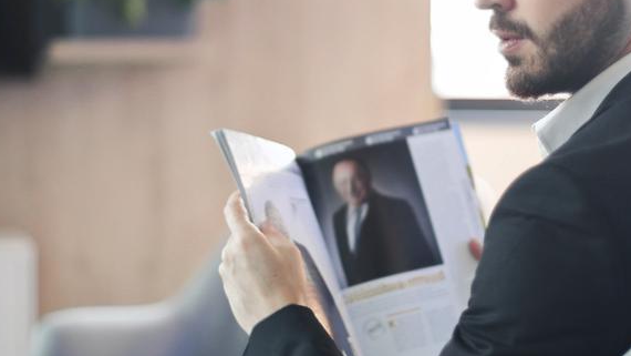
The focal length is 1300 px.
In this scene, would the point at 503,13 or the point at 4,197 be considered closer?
the point at 503,13

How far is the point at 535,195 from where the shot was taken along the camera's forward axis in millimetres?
1049

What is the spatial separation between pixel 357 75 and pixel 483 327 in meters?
3.08

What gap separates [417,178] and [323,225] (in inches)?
6.7

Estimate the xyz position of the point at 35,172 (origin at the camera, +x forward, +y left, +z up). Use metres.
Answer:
(3.94, 0.84, 0.02)

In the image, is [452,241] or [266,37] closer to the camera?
[452,241]

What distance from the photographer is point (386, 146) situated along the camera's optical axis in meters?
1.54

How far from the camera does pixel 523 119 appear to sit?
13.9 ft

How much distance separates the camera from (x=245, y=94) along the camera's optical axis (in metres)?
4.04

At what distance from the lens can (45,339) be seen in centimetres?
285

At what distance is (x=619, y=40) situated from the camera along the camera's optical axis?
125 centimetres

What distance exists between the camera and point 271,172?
141cm

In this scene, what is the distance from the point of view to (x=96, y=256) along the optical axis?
398cm

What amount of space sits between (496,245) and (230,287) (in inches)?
13.9

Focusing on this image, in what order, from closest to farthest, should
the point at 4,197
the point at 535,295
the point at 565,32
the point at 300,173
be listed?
the point at 535,295
the point at 565,32
the point at 300,173
the point at 4,197

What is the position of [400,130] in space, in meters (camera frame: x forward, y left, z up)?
(1.57, -0.10, 0.06)

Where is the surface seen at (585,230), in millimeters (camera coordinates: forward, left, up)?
(1025, -212, -41)

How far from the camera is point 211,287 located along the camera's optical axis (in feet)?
10.0

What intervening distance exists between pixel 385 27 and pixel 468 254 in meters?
2.58

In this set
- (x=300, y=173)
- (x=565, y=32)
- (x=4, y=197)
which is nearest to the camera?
(x=565, y=32)

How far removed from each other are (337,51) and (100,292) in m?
1.04

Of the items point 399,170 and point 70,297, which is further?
point 70,297

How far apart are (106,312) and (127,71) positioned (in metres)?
1.15
